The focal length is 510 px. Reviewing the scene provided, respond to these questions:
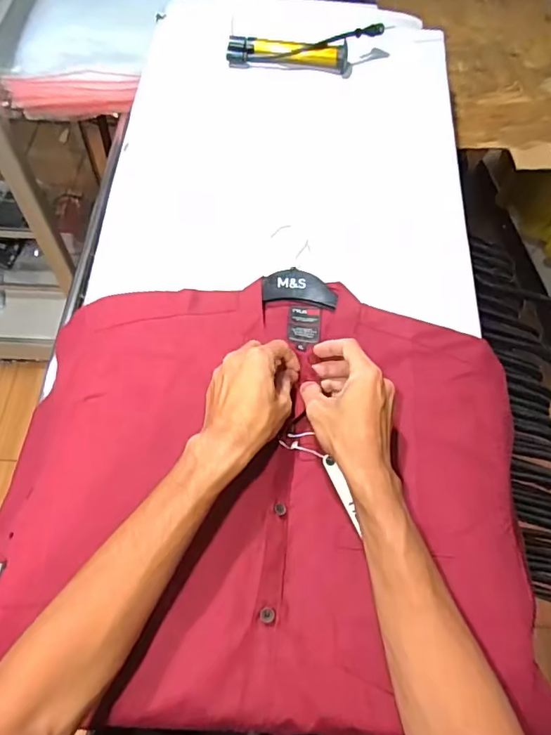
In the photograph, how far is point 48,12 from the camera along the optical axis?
1.00 m

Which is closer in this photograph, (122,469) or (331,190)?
(122,469)

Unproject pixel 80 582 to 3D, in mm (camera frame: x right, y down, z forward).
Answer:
(-143, 158, 370)

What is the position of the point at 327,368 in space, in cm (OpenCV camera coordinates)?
(5.5, 0.1, 52.8)

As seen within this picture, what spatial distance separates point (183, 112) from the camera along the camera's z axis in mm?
764

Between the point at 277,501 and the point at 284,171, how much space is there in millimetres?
503

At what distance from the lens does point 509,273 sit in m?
1.06

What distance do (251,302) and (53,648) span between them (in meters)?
0.38

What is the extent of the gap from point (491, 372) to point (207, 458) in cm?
32.0

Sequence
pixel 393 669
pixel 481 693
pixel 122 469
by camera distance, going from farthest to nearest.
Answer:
1. pixel 122 469
2. pixel 393 669
3. pixel 481 693

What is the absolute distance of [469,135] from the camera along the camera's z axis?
89.7cm

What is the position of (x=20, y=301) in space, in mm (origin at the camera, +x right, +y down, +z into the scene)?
(-808, -208, 1602)

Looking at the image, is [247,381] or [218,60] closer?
[247,381]

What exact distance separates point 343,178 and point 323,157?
1.89 inches

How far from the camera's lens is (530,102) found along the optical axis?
0.94m

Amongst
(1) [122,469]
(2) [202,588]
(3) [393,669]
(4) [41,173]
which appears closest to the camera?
(3) [393,669]

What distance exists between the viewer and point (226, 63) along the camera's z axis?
2.608 feet

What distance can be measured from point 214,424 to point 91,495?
143 mm

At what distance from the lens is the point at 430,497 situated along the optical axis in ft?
1.57

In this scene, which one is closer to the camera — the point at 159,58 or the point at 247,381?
the point at 247,381

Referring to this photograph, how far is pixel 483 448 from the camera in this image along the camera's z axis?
49.2 centimetres

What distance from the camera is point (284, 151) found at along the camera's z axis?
2.502ft

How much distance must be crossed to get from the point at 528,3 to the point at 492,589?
48.16 inches
